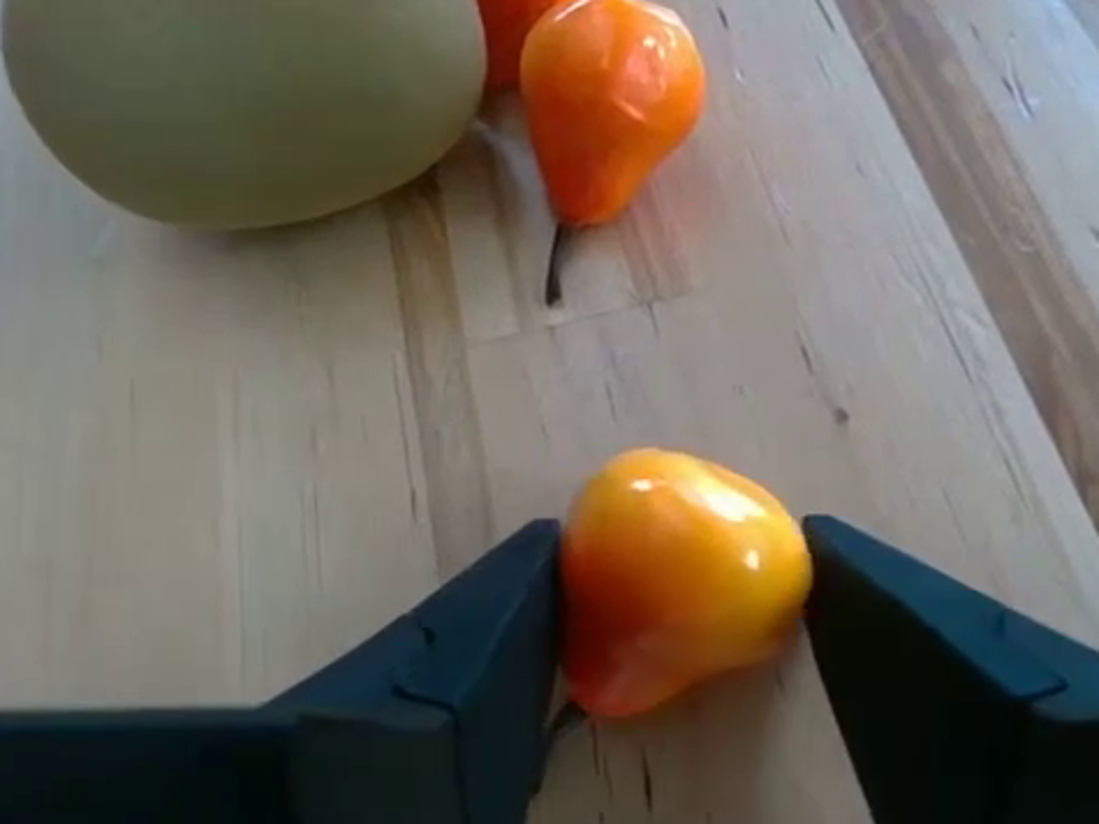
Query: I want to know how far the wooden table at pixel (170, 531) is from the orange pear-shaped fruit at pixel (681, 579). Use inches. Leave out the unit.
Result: 3.5
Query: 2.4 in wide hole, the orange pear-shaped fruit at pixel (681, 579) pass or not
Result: yes
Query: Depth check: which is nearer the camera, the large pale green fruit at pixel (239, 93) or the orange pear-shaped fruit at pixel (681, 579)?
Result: orange pear-shaped fruit
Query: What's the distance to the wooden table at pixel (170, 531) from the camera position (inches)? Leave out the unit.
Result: 4.8
